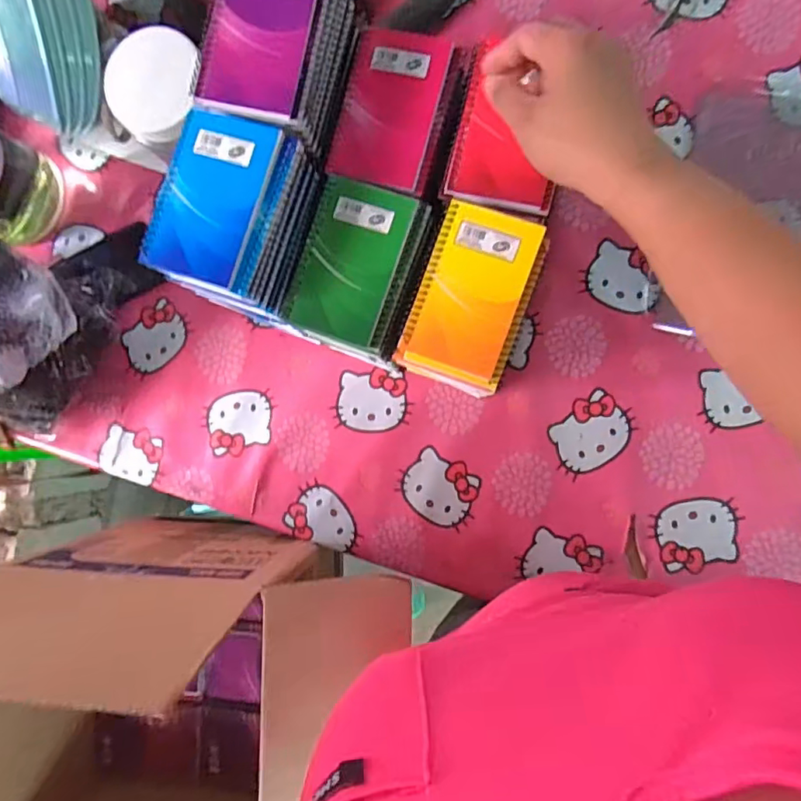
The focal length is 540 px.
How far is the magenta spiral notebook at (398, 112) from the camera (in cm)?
47.0
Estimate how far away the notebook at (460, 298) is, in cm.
44.9
